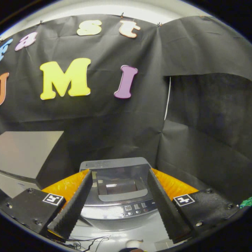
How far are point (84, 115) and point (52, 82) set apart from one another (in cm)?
36.0

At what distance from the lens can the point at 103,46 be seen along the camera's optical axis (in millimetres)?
579

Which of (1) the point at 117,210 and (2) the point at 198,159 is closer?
(1) the point at 117,210

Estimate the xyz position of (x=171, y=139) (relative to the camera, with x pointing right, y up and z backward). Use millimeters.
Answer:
(358, -120, -836)

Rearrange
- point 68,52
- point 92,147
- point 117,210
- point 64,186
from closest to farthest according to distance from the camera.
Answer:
point 64,186, point 117,210, point 68,52, point 92,147

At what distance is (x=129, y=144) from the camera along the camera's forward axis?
977mm

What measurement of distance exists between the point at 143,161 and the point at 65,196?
0.48 m

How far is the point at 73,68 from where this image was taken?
0.58m

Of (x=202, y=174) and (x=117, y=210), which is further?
(x=202, y=174)

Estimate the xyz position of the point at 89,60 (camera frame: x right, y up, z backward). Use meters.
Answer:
(-0.235, 0.499, -0.595)

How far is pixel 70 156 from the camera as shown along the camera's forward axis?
0.84 metres

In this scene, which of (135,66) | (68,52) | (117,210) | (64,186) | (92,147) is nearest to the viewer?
(64,186)

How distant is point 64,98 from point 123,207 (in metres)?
0.76

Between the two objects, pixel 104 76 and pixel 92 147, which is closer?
pixel 104 76

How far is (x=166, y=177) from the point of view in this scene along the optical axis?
0.390 ft

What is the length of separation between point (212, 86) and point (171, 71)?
0.34 meters

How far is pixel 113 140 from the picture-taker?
91.6 centimetres

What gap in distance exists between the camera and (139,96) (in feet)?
2.76

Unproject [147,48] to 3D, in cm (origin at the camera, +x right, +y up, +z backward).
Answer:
(18.0, 71.2, -67.3)

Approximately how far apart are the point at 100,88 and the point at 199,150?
2.682 ft

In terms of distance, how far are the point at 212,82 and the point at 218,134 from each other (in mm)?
359

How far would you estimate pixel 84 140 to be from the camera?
0.83 meters

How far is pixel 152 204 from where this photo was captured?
12.69 inches
